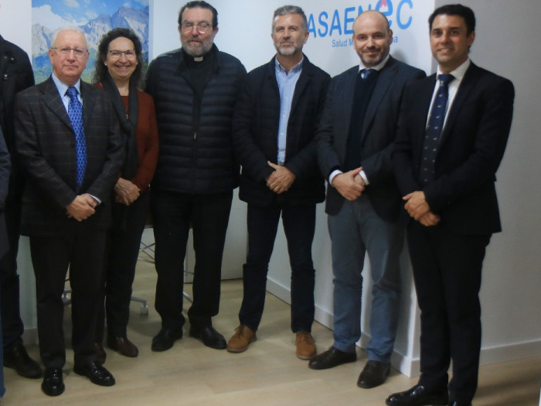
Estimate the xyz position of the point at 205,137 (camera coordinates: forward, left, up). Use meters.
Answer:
(3.58, 0.34, 0.35)

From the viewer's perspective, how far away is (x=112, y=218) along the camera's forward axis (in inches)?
132

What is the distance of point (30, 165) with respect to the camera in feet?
9.55

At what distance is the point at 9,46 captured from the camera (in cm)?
313

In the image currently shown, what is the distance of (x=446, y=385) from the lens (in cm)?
320

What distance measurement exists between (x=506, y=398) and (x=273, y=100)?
183 cm

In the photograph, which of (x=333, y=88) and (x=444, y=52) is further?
(x=333, y=88)

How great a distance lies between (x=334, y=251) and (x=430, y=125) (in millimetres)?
900

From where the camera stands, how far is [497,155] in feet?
9.42

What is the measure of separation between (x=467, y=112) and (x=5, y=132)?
6.72 ft

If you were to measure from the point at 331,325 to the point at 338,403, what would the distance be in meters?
1.12

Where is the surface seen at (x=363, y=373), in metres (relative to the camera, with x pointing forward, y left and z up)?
(3.42, -0.45, -0.84)

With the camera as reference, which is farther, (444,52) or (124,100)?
(124,100)

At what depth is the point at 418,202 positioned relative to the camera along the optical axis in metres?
2.98

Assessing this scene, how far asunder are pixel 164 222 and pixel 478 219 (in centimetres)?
161

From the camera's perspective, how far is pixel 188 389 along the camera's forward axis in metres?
3.23

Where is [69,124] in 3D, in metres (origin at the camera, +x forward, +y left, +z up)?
(2.97, 0.89, 0.35)

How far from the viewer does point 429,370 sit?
3.14m

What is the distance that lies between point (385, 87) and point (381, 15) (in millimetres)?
344

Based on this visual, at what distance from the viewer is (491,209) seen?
9.58ft

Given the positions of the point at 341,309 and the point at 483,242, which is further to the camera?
the point at 341,309
